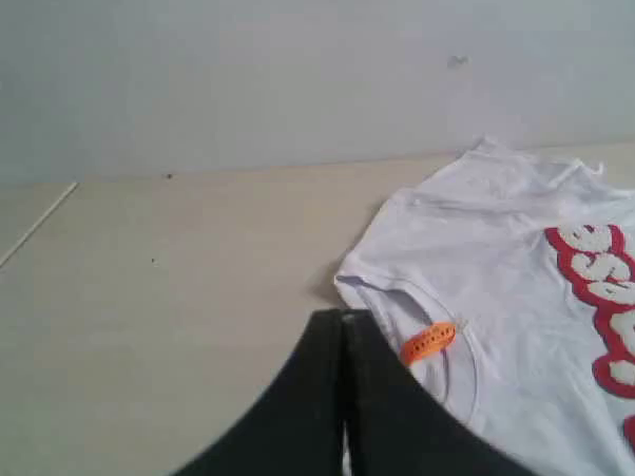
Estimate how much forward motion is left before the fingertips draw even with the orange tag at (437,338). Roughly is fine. 22 centimeters
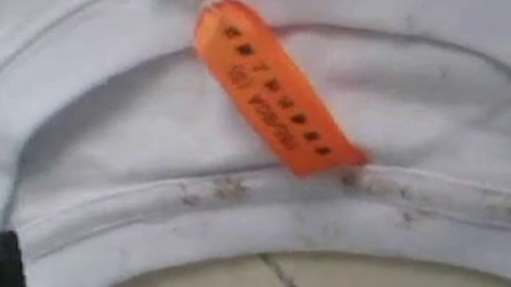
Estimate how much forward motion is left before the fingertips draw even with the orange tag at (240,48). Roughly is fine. 5 centimeters
